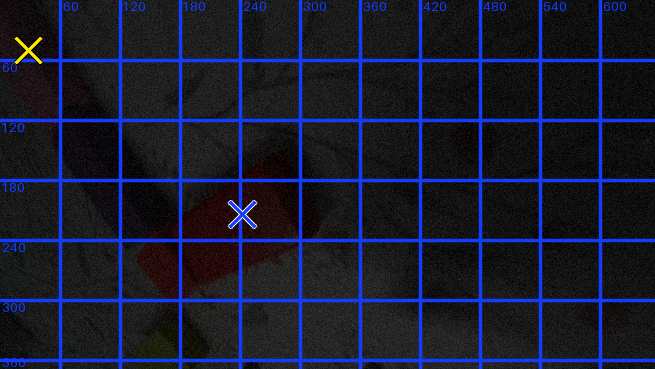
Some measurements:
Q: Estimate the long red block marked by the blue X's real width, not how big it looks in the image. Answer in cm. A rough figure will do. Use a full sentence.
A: From the image, the width of the long red block marked by the blue X is estimated at 3 cm.
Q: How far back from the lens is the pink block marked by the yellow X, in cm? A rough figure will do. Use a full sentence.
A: In this image, the depth of the pink block marked by the yellow X is roughly 12 cm.
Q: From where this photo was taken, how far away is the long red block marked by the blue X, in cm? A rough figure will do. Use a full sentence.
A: From the viewpoint of this photo, the long red block marked by the blue X is 10 cm away.
